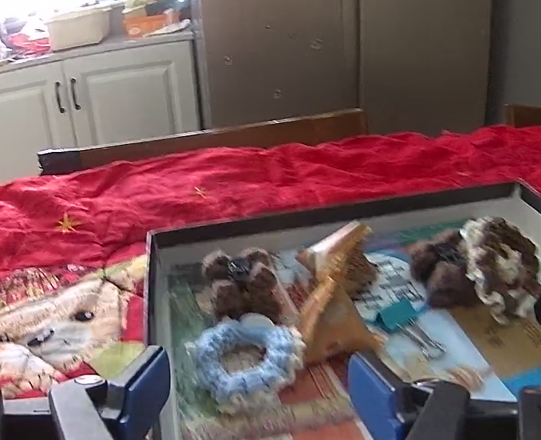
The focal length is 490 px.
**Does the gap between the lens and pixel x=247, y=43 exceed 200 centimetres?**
No.

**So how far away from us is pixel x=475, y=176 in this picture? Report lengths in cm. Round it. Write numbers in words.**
Fifty centimetres.

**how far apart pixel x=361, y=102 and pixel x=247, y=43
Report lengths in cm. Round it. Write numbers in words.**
Thirty-eight centimetres.

